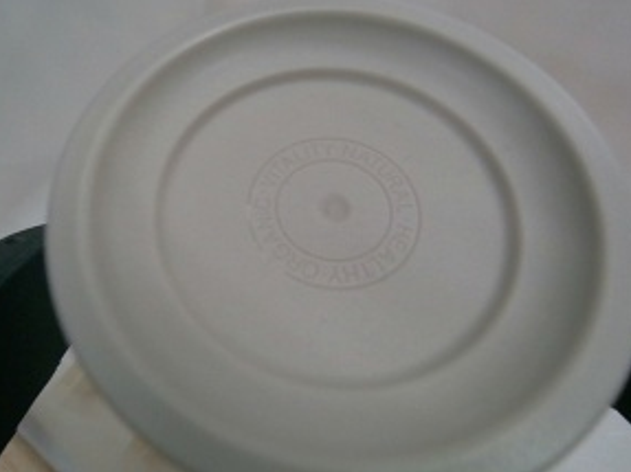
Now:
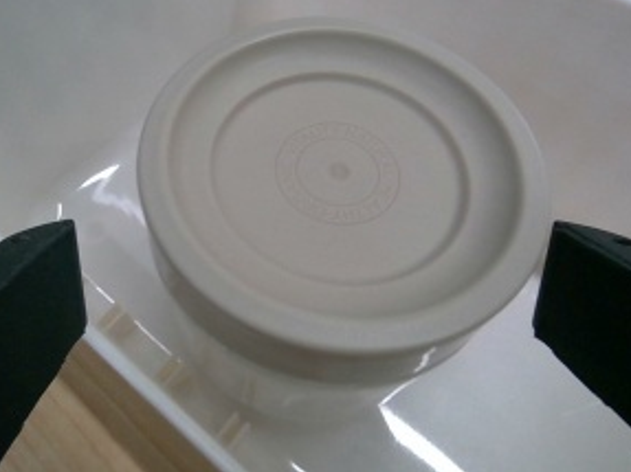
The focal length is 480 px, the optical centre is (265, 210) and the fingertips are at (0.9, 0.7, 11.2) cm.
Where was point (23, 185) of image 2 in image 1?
out of view
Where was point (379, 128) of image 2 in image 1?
[388, 143]
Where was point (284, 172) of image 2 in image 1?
[259, 214]
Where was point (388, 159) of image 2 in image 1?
[403, 187]
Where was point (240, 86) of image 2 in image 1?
[200, 93]
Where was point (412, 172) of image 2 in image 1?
[437, 205]
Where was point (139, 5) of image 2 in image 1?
out of view
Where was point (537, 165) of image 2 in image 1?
[618, 190]
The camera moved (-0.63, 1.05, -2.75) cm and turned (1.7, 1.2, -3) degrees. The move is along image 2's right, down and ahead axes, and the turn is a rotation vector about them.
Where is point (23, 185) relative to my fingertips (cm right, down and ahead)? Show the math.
In image 1: out of view, so can't triangulate
Depth ~ 16.8 cm
Right of the camera = (x - centre x) * depth / focal length = (23 - 265) * 16.8 / 480 = -8.5 cm
Down from the camera = (y - centre y) * depth / focal length = (185 - 210) * 16.8 / 480 = -0.9 cm
Offset = (right, down, depth) - fingertips = (-8.5, -0.9, 16.8) - (0.9, 0.7, 11.2) = (-9.4, -1.6, 5.6) cm
Is that point where the fingertips would close? no
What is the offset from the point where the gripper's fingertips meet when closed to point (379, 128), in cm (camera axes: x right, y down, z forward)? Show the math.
In image 1: (388, 143)
Lens distortion: small
With the camera's turn undone = (388, 143) rotated by (-1.7, -1.2, 3) degrees = (380, 164)
Parallax in y = 164 - 128 = 36 px
Pixels from centre = 164 - 210 = -46 px
Depth = (focal length * move down - pixels from centre * move ahead) / parallax = (480 * 1.05 - (-46) * (-2.75)) / 36 = (504 - 126.5) / 36 = 377.5 / 36 = 10.5 cm
Right of the camera = (x - centre x) * depth / focal length = (379 - 265) * 10.5 / 480 = 2.5 cm
Down from the camera = (y - centre y) * depth / focal length = (128 - 210) * 10.5 / 480 = -1.8 cm
Offset = (right, down, depth) - fingertips = (2.5, -1.8, 10.5) - (0.9, 0.7, 11.2) = (1.6, -2.5, -0.7) cm
Is that point where the fingertips would close? no
